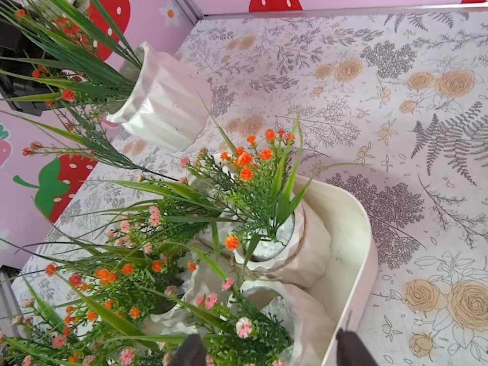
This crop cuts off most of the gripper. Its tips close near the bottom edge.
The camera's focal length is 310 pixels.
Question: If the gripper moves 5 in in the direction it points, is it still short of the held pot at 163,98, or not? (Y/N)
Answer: Y

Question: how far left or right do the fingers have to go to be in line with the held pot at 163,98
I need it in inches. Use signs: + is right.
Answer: -3.9

